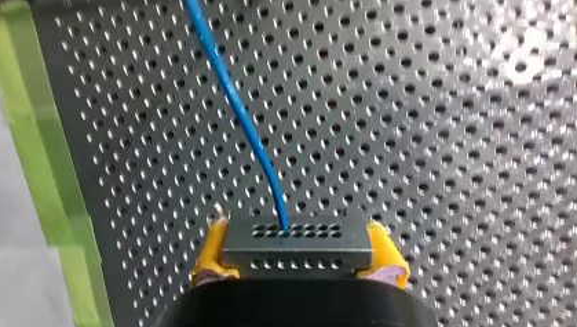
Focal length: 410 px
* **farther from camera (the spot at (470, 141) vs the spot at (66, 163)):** The spot at (66, 163).
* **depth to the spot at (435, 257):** 13.5 in.
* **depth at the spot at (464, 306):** 13.6 in.
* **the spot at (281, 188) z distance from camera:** 13.7 in.
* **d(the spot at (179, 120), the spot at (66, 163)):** 4.4 in.
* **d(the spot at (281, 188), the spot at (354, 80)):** 4.2 in.
